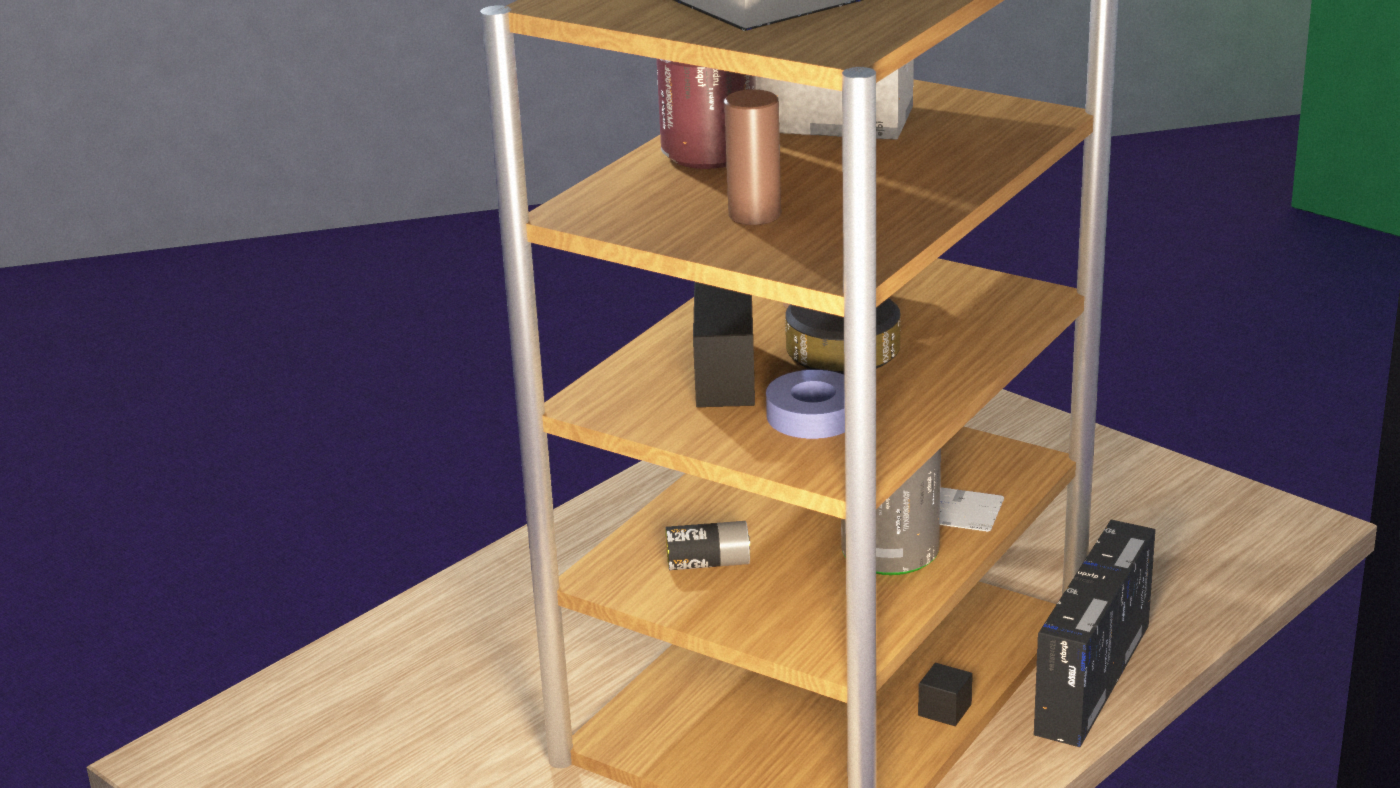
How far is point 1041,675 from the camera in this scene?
5.418ft

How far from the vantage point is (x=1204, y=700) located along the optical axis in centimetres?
320.5

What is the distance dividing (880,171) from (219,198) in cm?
353.1

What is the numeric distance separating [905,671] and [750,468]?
367mm

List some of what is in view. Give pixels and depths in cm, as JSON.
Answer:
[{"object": "cylinder", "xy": [753, 156], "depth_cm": 141.3}, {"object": "box", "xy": [1093, 633], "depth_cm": 163.4}]

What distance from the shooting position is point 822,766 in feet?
5.370

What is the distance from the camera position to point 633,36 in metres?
1.338

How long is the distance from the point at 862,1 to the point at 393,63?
11.504 ft

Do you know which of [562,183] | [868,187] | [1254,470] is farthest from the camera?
[562,183]

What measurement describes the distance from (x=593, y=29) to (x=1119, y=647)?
699mm

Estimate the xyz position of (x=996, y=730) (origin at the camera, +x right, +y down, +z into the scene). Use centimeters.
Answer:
(23.4, 26.6, 168.9)

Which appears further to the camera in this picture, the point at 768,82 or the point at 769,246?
the point at 768,82

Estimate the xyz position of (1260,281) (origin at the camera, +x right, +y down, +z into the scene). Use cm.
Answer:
(117.2, -23.5, 446.9)

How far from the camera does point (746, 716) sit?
5.565 feet

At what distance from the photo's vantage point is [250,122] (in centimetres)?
475.3

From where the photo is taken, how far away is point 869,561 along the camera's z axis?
4.622 ft

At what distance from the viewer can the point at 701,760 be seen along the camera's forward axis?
1.649m

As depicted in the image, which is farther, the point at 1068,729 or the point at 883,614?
the point at 1068,729
